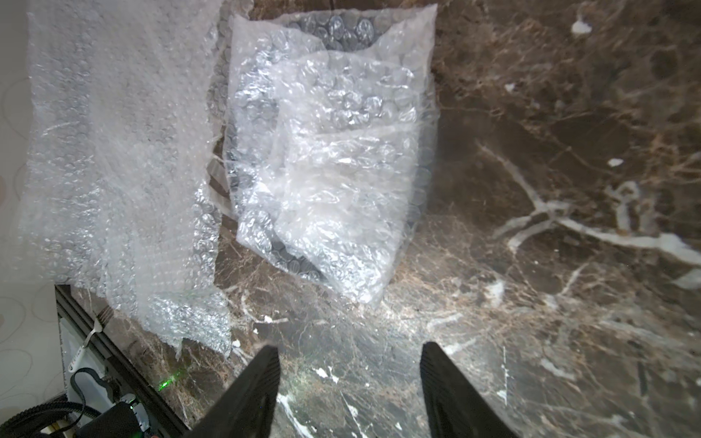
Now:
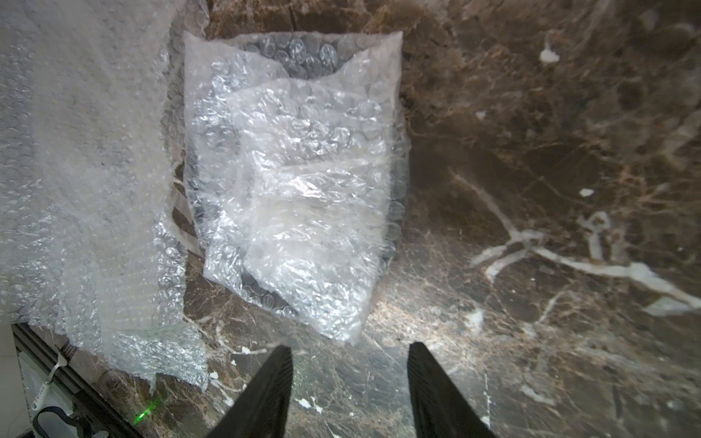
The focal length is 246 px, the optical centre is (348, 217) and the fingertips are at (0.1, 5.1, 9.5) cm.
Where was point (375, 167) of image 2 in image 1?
[404, 134]
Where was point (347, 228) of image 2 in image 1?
[375, 192]
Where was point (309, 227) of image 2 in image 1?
[339, 190]
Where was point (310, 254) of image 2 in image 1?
[338, 218]
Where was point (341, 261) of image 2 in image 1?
[368, 224]
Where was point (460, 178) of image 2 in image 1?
[487, 149]
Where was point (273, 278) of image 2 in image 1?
[302, 240]
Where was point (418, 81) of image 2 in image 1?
[449, 56]
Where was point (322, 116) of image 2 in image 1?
[356, 86]
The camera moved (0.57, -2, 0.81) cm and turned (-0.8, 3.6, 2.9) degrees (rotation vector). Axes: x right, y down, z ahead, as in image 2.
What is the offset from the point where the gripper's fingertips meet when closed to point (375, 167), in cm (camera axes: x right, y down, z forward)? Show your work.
Same point in image 1: (404, 134)
Lens distortion: small
Without the rotation = (404, 134) rotated by (0.8, -3.6, -2.9) degrees = (384, 129)
Parallax in y = 129 - 167 = -38 px
Pixels from centre = 129 - 217 = -88 px
Depth = (focal length × move down - pixels from centre × move ahead) / parallax = (246 × (-2) - (-88) × 0.81) / (-38) = (-492 - (-71.28)) / (-38) = -420.72 / (-38) = 11.1 cm
Right of the camera ≈ 1.2 cm
Down from the camera ≈ -2.1 cm
Offset = (right, down, depth) - fingertips = (1.2, -2.1, 11.1) - (0.1, 5.1, 9.5) = (1.1, -7.2, 1.6) cm
Between the fingers? no
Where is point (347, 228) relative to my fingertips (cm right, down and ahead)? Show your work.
Same point in image 1: (375, 192)
Lens distortion: small
Without the rotation = (375, 192) rotated by (0.8, -3.6, -2.9) degrees = (358, 188)
Parallax in y = 188 - 228 = -40 px
Pixels from centre = 188 - 217 = -29 px
Depth = (focal length × move down - pixels from centre × move ahead) / parallax = (246 × (-2) - (-29) × 0.81) / (-40) = (-492 - (-23.49)) / (-40) = -468.51 / (-40) = 11.7 cm
Right of the camera = (x - centre x) × depth / focal length = (347 - 348) × 11.7 / 246 = 0.0 cm
Down from the camera = (y - centre y) × depth / focal length = (228 - 217) × 11.7 / 246 = 0.5 cm
Offset = (right, down, depth) - fingertips = (0.0, 0.5, 11.7) - (0.1, 5.1, 9.5) = (-0.1, -4.6, 2.2) cm
Between the fingers? no
